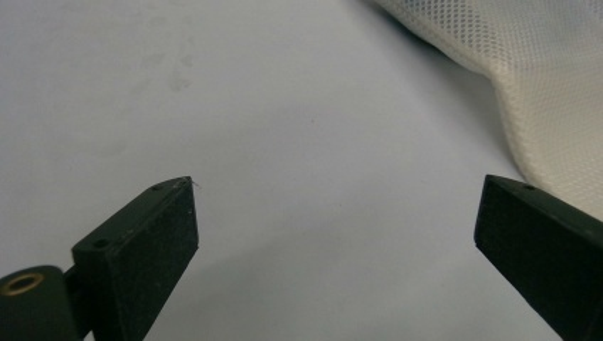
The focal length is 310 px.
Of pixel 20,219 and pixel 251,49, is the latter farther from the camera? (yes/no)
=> yes
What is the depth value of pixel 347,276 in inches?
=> 5.1 in
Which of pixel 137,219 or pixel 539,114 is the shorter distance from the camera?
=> pixel 137,219
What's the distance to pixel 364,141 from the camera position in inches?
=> 6.9 in
